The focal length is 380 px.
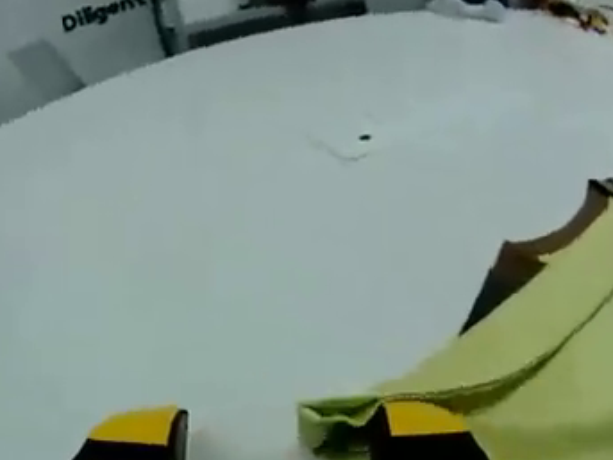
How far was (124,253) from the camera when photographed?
0.697 feet

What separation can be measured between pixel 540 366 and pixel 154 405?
15.7cm

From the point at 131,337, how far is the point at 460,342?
0.482 feet

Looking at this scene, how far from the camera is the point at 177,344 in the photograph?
0.158 m

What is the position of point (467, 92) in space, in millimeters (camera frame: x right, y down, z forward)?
(177, -148, 367)

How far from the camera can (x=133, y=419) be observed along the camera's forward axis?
8.8 centimetres

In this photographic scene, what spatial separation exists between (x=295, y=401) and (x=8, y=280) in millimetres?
215

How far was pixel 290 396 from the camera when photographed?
13.5 cm

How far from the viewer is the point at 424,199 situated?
0.737 feet

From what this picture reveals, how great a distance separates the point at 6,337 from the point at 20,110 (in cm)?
226.3

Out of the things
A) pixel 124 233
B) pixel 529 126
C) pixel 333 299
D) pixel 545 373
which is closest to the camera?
pixel 545 373

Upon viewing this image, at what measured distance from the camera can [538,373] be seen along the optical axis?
0.122 meters

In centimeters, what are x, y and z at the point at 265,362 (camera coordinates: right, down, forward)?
(-1.6, 5.4, 14.9)

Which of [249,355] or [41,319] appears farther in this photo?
[41,319]

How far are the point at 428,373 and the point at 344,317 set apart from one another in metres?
0.049

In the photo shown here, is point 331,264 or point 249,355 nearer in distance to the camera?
point 249,355

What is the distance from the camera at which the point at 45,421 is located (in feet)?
0.407

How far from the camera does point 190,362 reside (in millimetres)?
151

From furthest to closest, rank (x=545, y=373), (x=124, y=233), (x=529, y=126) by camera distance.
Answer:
(x=529, y=126)
(x=124, y=233)
(x=545, y=373)

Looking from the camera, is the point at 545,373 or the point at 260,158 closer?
the point at 545,373

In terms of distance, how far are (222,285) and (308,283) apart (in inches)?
1.69

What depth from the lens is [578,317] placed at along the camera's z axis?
134mm

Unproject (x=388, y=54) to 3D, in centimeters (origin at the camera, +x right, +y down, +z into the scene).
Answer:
(12.5, -25.7, 51.0)
